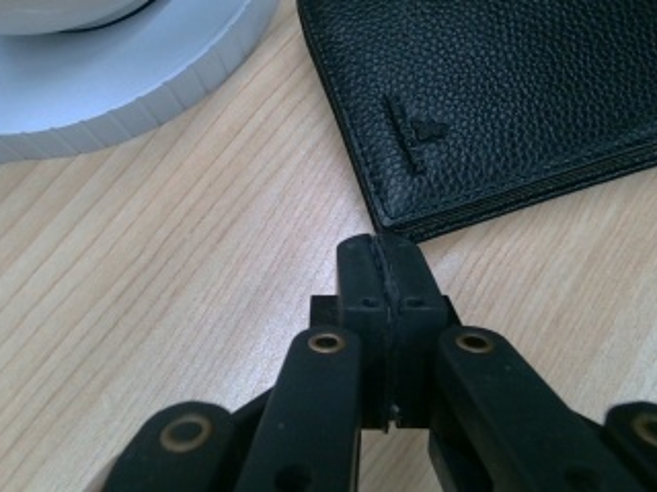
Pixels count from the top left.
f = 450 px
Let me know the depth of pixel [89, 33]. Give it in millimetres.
158 mm
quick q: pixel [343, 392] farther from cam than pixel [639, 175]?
nope
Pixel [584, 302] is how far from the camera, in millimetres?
125 mm
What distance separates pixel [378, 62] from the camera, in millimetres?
142 mm
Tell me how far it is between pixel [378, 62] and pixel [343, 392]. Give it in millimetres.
113 mm
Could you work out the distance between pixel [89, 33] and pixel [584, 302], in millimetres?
185 mm
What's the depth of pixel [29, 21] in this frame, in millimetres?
125 mm
